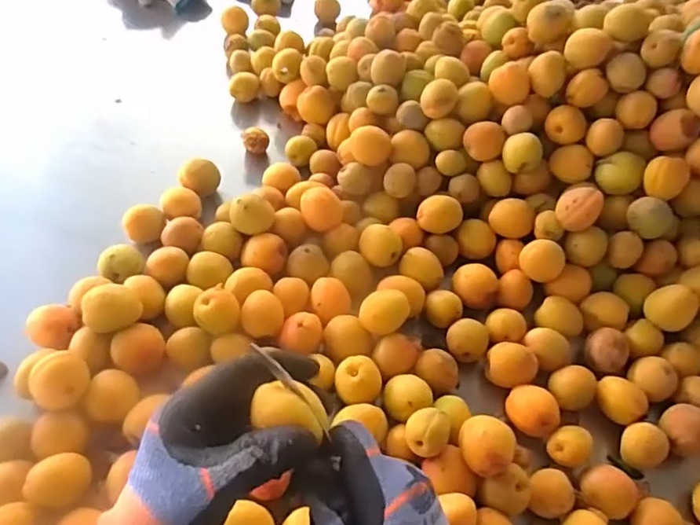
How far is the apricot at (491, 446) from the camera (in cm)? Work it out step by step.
Endpoints: (487, 415), (487, 477)
True size ≈ 4.9 cm
Apparent size = 477 - 415 = 62 px
Focal length ≈ 550 px
Distance from the camera = focal length * true size / apparent size = 550 * 4.9 / 62 = 43.5 cm
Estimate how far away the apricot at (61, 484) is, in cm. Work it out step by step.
Endpoints: (24, 480), (91, 479)
True size ≈ 5.1 cm
Apparent size = sqrt((91 - 24)^2 + (480 - 479)^2) = 67 px
Distance from the camera = focal length * true size / apparent size = 550 * 5.1 / 67 = 41.9 cm
